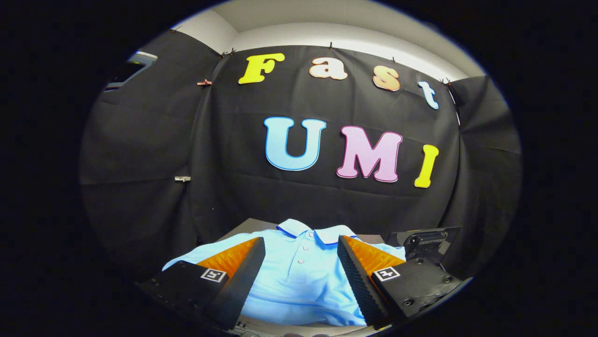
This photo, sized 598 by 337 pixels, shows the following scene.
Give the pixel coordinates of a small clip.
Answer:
(182,179)

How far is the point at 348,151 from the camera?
0.749 meters

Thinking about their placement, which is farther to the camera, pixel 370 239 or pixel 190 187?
pixel 190 187

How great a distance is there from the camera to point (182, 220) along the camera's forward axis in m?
0.644

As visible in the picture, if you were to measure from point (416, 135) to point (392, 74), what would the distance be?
505 millimetres

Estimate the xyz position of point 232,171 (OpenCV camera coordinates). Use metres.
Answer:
(-0.374, -0.021, 0.758)

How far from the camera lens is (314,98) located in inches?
28.13

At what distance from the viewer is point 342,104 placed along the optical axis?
718mm

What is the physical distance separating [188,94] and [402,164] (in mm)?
1306

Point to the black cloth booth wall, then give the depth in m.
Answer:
(224, 178), 0.764 m

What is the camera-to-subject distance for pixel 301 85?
70.3 centimetres

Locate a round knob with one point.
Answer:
(425, 243)

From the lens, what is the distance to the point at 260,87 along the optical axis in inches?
27.51

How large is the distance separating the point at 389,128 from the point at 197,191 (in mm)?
1147

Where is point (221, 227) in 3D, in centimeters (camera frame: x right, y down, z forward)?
(-50.2, 37.0, 79.9)

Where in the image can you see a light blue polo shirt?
[301,276]

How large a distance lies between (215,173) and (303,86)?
0.735 metres

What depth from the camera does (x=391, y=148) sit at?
2.391 ft

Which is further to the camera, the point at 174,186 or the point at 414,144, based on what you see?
the point at 414,144

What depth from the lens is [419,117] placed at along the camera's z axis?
0.698 meters
